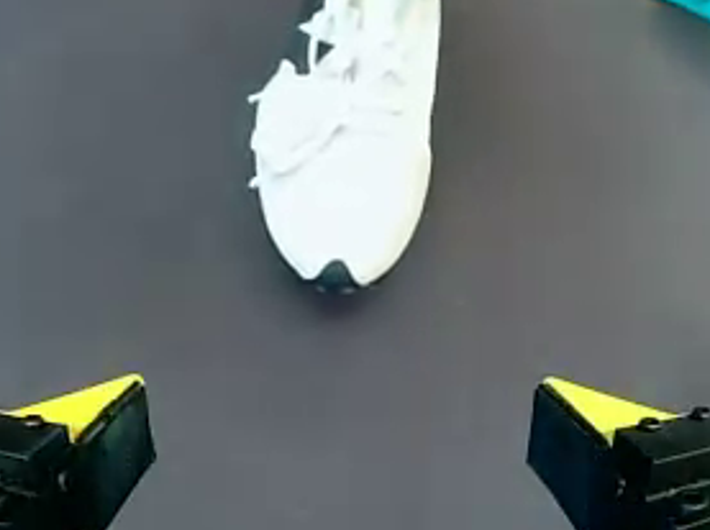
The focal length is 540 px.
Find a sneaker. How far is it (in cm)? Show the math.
Location: (347, 88)
Endpoints: (277, 69), (433, 79)
Size in pixels = √((433 − 277)² + (79 − 69)²) = 156 px
True size ≈ 9.0 cm
Depth = focal length × true size / size in pixels = 540 × 9.0 / 156 = 31.2 cm
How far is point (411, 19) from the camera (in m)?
0.294
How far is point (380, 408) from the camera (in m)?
0.309
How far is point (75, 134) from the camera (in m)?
0.348
